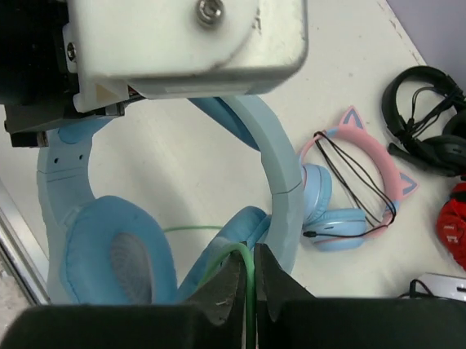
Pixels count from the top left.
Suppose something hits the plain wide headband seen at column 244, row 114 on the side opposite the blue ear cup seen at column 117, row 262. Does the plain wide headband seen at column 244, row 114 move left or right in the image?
left
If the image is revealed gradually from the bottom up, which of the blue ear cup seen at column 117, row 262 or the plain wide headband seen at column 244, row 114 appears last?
the plain wide headband
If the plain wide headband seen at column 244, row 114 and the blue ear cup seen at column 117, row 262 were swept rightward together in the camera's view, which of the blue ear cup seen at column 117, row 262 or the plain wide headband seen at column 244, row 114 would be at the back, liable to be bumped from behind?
the blue ear cup
